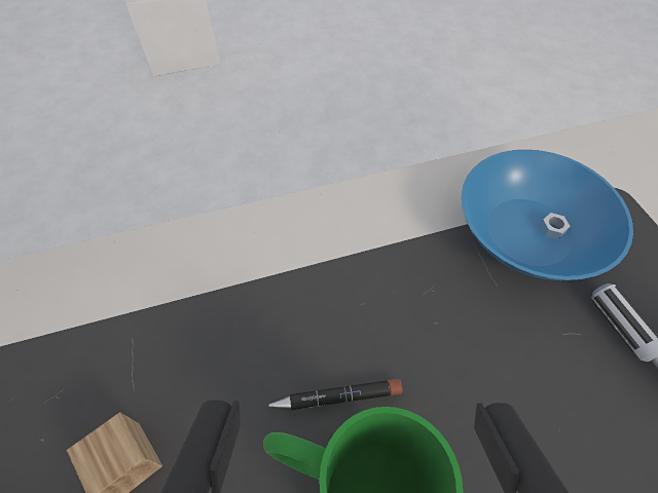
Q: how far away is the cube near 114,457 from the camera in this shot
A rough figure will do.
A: Measured from the camera, the cube near 114,457 is 26 cm away.
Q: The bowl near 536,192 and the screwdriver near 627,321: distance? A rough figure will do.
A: In the real scene, the bowl near 536,192 and the screwdriver near 627,321 are separated by 14 cm, point to point.
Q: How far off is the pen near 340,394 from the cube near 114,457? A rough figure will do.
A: Going straight from the cube near 114,457 to the pen near 340,394 covers 14 cm.
